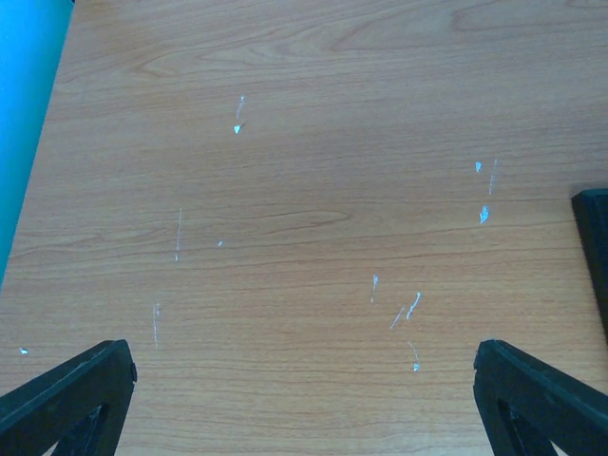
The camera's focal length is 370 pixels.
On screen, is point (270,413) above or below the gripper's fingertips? Below
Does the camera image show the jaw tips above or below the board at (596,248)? Below
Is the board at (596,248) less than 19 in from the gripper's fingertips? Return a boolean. True
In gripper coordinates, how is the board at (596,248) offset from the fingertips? 7.4 in right, 1.5 in down and 5.5 in forward
